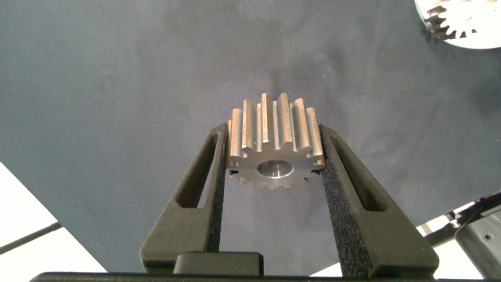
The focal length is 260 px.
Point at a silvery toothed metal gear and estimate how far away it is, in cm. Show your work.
Pixel: (275, 152)
Endpoints: (228, 141), (321, 141)
Apparent size = 321 - 228 = 93 px
Actual size ≈ 3.9 cm
Distance from the camera = focal length × actual size / apparent size = 260 × 3.9 / 93 = 10.9 cm
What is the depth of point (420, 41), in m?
0.250
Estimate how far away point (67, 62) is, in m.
0.306
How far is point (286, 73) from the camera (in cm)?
27.6
